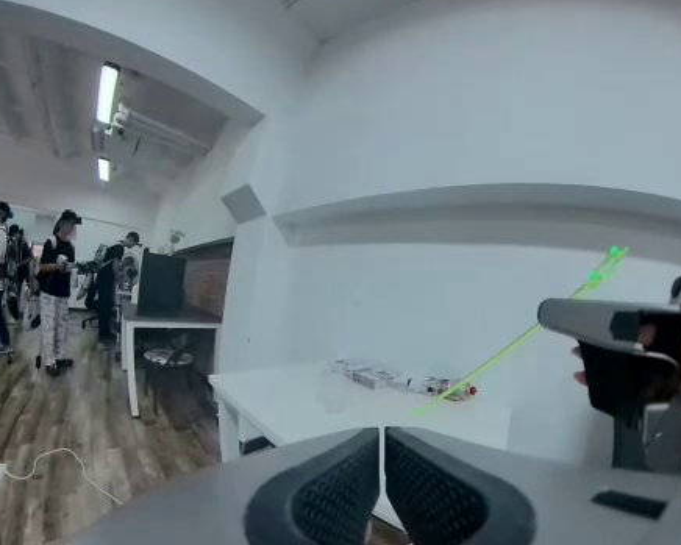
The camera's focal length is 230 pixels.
sensor-to-point at (172, 238) distance	2.16 metres
the point at (178, 392) distance from lens	1.87 metres
the point at (264, 358) camera distance	1.36 metres
the point at (230, 260) camera distance	2.15 metres
greater camera distance (the point at (520, 364), the point at (267, 131))	The point at (267, 131)
